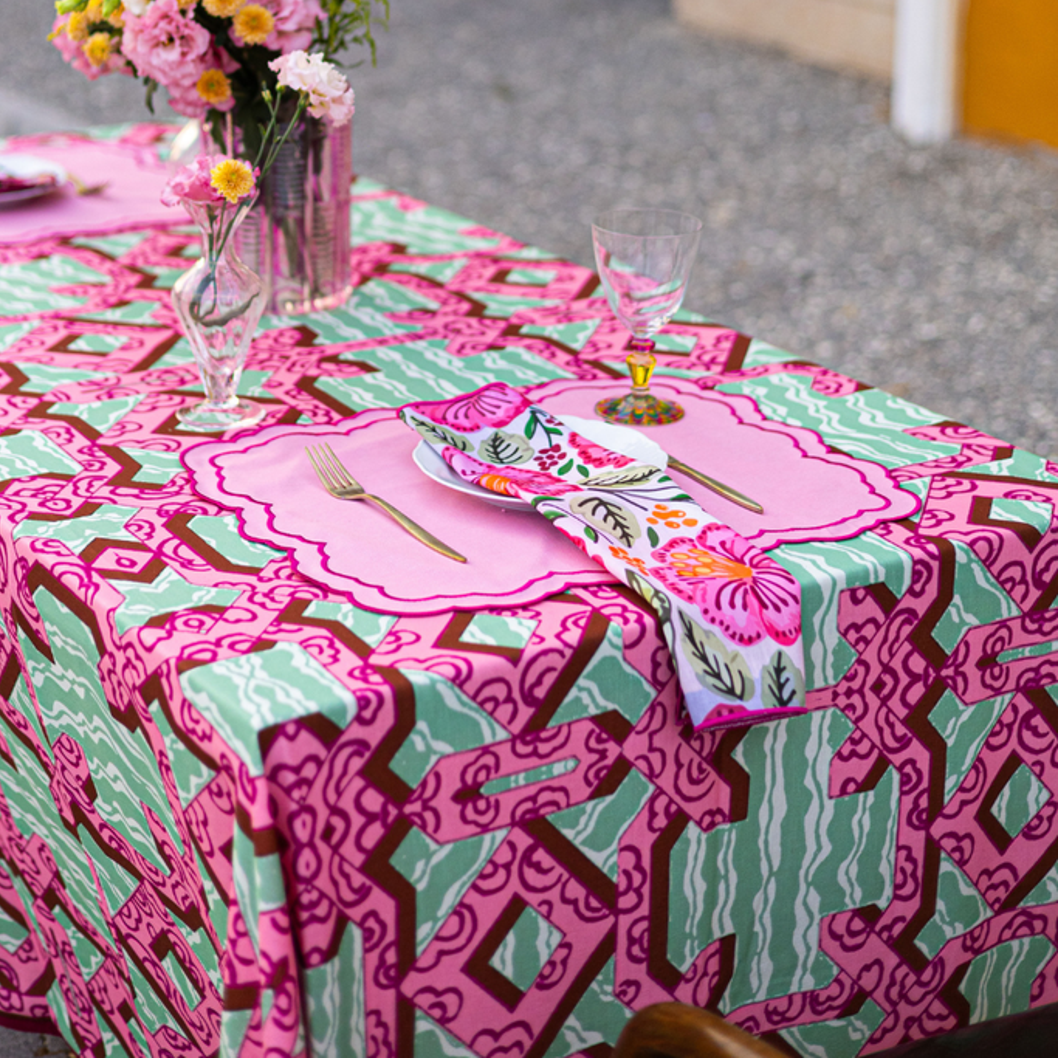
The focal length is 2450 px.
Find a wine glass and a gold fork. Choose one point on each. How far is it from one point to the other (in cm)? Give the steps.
Wine glass: at (643, 296), depth ≈ 173.8 cm
Gold fork: at (355, 490), depth ≈ 162.4 cm
Gap in the image plane ≈ 24.2 cm
Depth gap = 173.8 − 162.4 = 11.4 cm
Distance = √(gap in the image plane² + depth gap²) = √(24.2² + 11.4²) = 26.8 cm
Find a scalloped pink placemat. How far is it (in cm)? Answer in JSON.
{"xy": [516, 535], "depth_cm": 157.9}
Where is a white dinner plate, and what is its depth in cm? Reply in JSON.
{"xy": [577, 423], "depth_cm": 169.5}
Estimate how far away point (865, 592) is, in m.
1.536
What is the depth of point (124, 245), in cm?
220.9
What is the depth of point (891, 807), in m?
1.601
